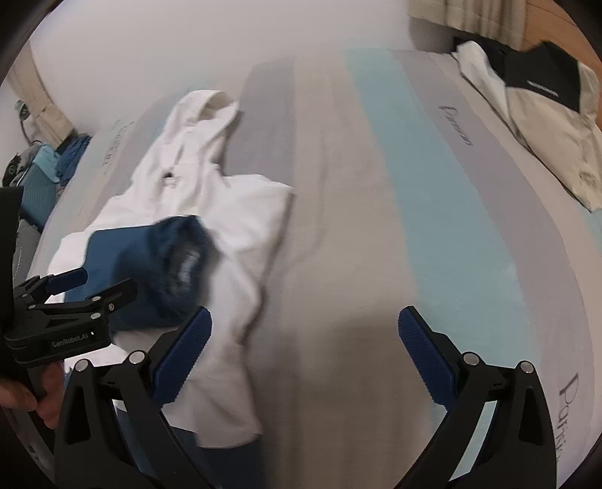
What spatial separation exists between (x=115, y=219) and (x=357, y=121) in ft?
1.669

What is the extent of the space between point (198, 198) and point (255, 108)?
0.283m

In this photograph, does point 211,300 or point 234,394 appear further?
point 211,300

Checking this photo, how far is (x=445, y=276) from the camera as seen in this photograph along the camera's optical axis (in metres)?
0.226

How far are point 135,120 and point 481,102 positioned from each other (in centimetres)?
112.6

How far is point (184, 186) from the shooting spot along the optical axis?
0.357 m

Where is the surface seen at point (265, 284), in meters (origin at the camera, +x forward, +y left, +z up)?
(0.256, 0.046, -0.044)

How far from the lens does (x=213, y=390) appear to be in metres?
0.162

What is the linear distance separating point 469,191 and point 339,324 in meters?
0.270

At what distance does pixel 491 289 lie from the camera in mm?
205

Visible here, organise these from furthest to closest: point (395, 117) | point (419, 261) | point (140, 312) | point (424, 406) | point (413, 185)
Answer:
point (395, 117) → point (413, 185) → point (419, 261) → point (140, 312) → point (424, 406)

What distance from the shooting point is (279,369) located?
0.670ft

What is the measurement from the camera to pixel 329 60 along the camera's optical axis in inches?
20.78

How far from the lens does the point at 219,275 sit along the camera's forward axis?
22.7cm

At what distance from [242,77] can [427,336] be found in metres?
0.772

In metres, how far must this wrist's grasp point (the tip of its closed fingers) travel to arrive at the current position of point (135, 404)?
0.102

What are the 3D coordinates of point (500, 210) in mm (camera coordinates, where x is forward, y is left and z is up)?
(253, -286, 50)

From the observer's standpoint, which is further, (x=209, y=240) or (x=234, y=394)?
(x=209, y=240)

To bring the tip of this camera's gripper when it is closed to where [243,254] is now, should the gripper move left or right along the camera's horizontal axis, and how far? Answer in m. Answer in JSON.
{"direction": "left", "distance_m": 0.067}

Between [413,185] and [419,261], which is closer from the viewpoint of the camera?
[419,261]

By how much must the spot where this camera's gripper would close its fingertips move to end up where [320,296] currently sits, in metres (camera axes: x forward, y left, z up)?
(0.111, -0.014, -0.017)

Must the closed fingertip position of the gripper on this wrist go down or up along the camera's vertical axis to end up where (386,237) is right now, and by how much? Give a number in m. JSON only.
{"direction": "up", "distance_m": 0.046}

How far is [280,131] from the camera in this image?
1.339 feet

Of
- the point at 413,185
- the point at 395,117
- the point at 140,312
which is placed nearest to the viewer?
the point at 140,312

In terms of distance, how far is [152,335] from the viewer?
0.196 m

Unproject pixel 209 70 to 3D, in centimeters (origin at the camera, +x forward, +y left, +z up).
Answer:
(62.3, 35.4, 64.0)

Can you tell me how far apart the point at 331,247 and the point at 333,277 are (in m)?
0.038
